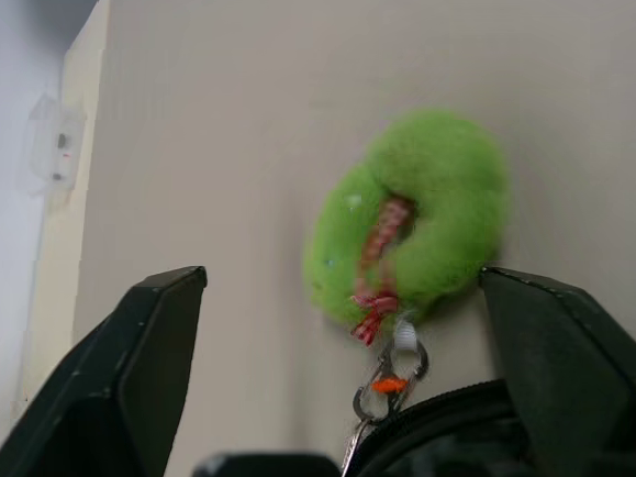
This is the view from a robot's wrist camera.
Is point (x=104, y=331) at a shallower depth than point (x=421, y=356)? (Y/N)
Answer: Y
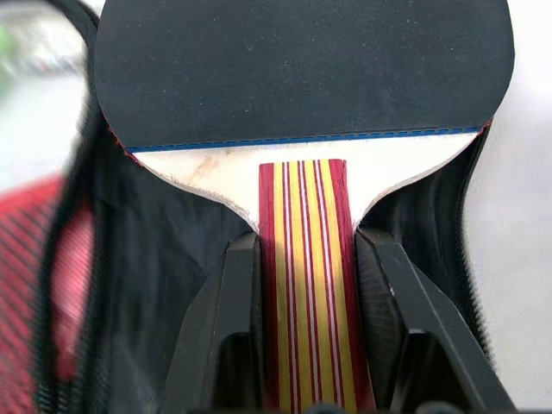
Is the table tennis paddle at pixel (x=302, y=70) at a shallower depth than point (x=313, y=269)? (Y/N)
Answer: N
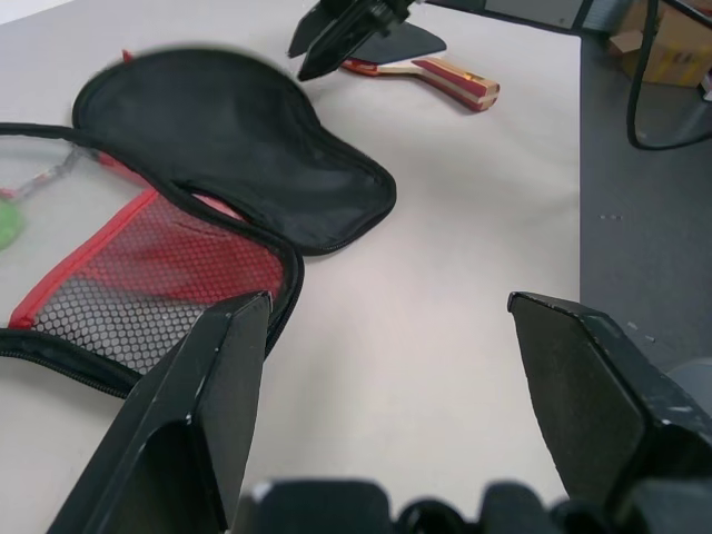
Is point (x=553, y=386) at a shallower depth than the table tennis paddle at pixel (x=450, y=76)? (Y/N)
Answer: Y
